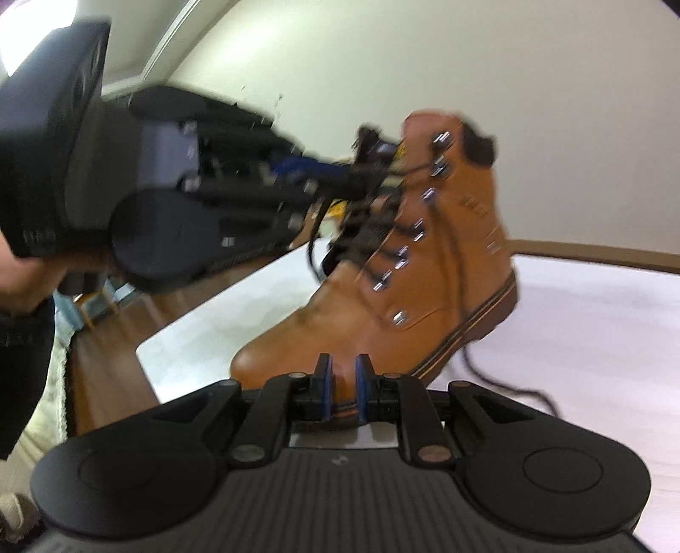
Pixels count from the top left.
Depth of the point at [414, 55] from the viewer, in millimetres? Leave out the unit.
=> 1426
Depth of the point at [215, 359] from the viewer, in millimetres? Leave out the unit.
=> 353
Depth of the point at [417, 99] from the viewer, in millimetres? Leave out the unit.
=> 1602
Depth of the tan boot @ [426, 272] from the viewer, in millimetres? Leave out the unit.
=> 219
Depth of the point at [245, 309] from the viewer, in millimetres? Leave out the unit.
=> 452
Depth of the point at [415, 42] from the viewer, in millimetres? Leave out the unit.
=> 1369
